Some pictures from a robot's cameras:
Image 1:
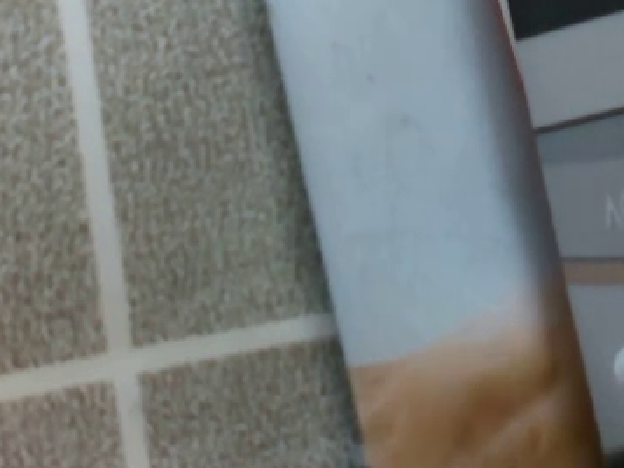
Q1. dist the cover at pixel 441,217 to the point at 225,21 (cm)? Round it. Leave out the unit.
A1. 3

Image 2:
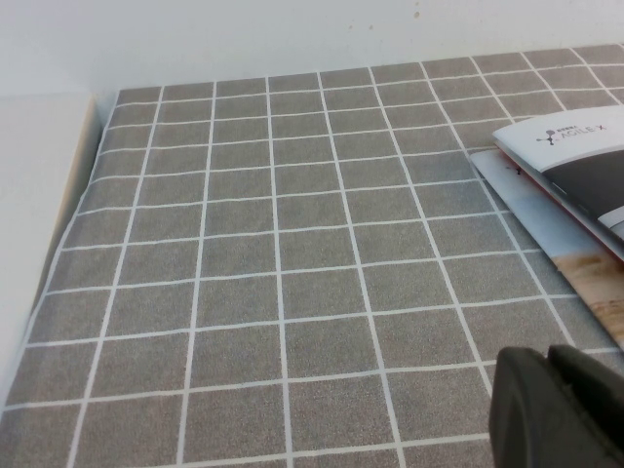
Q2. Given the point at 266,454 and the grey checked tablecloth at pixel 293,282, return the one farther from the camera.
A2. grey checked tablecloth at pixel 293,282

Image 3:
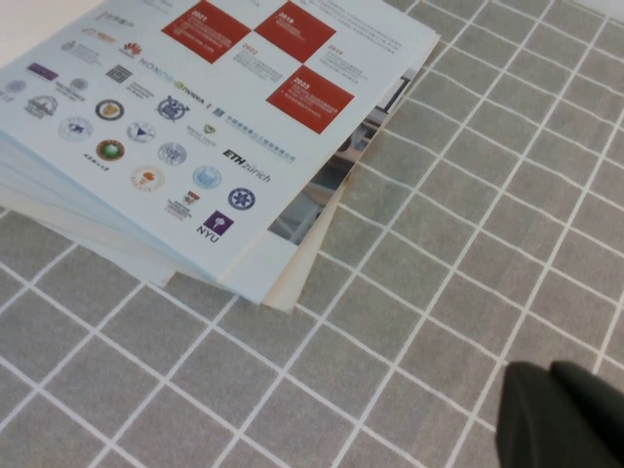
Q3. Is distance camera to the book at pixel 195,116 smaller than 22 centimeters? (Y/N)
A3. N

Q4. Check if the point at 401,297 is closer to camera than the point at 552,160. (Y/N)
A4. Y

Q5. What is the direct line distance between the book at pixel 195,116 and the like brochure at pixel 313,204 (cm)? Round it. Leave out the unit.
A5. 10

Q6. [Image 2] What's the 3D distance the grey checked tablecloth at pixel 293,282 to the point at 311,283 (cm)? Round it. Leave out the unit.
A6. 1

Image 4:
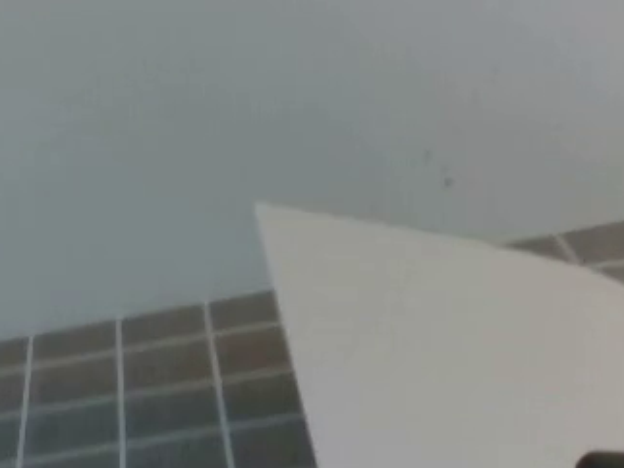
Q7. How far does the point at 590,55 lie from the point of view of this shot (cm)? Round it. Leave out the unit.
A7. 55

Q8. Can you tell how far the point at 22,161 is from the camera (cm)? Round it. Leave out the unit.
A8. 50

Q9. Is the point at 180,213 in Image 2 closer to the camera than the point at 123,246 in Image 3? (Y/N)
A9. N

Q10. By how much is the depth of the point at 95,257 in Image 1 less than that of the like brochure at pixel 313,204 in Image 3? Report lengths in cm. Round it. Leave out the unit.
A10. 28

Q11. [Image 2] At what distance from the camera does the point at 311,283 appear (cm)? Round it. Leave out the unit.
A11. 37

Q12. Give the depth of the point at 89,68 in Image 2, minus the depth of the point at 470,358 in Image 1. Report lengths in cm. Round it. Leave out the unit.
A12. 45

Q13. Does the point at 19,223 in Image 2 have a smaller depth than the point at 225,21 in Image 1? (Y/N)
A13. N

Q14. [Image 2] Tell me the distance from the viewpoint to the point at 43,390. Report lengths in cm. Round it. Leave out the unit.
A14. 31

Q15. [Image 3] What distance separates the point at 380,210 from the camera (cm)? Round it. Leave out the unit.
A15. 38

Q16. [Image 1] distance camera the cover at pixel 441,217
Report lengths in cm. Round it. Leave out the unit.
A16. 10

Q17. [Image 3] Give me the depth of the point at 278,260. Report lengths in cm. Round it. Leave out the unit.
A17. 35

